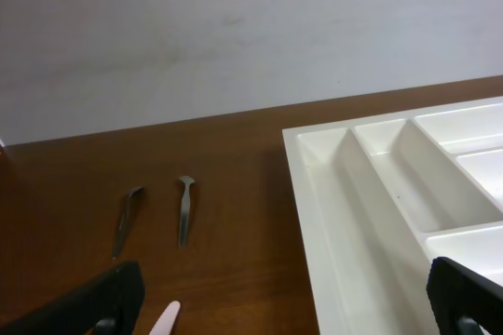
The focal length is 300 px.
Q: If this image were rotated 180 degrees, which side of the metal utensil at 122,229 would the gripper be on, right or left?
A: left
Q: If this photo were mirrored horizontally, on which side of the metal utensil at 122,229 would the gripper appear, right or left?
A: left
